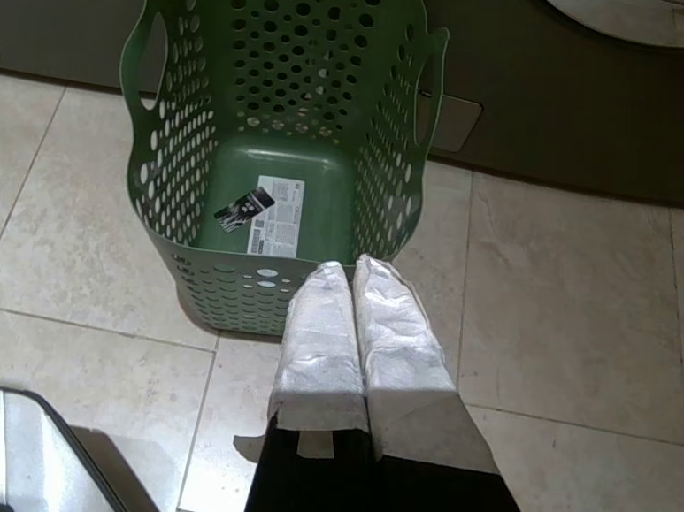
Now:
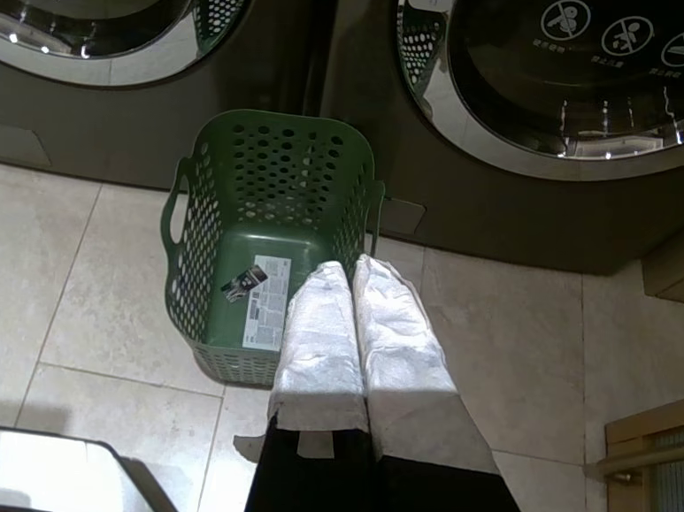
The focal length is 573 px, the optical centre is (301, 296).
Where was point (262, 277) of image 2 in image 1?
[267, 202]
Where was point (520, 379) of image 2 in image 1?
[600, 335]
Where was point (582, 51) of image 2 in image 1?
out of view
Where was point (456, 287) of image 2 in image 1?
[513, 220]
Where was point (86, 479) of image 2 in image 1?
[1, 447]
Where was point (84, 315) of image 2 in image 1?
[36, 245]
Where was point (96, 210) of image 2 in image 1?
[57, 119]
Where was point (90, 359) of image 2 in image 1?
[42, 301]
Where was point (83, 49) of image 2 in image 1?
out of view
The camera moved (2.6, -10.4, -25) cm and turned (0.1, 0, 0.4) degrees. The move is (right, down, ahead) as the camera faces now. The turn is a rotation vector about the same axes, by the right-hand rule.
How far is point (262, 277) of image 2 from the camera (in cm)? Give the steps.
Same point in image 1: (267, 202)
Lens distortion: small
Without the rotation = (267, 202) rotated by (-0.1, 0, -0.4) degrees = (266, 203)
Disparity in y = 203 - 277 = -74 px
Pixels from centre = 203 - 296 = -93 px
Depth = (focal length * move down - pixels from centre * move ahead) / disparity = (573 * (-10.4) - (-93) * (-25)) / (-74) = (-5959.2 - 2325) / (-74) = -8284.2 / (-74) = 111.9 cm
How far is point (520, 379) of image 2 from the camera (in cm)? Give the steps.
Same point in image 1: (600, 335)
Lens distortion: small
Without the rotation = (600, 335) rotated by (-0.1, 0, -0.4) degrees = (600, 334)
Disparity in x = 600 - 520 = 80 px
Pixels from centre = 600 - 301 = 299 px
Depth = (focal length * move right - pixels from centre * move ahead) / disparity = (573 * 2.6 - 299 * (-25)) / 80 = (1489.8 - (-7475)) / 80 = 8964.8 / 80 = 112.1 cm
